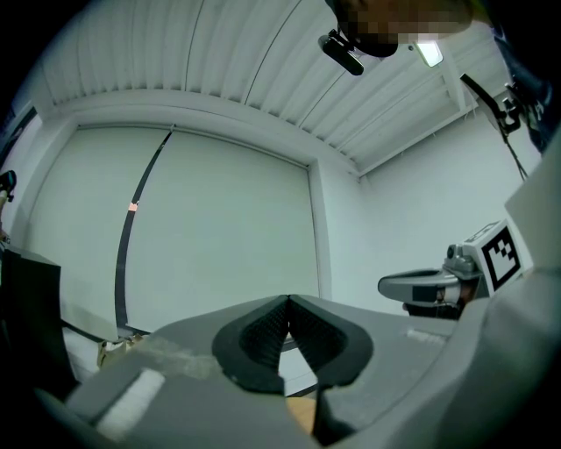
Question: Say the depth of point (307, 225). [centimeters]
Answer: Relative to the camera, point (307, 225) sits at a depth of 134.8 centimeters.

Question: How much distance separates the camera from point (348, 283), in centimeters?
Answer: Point (348, 283) appears at a camera distance of 116.0 centimeters.

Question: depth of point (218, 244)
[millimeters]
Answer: From the viewpoint of this photo, point (218, 244) is 945 millimeters away.

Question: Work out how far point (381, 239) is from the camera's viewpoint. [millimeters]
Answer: The camera is separated from point (381, 239) by 1552 millimeters.

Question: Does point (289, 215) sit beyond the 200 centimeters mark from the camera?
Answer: No

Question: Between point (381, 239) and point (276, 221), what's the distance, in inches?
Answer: distance from point (381, 239) to point (276, 221) is roughly 58.8 inches

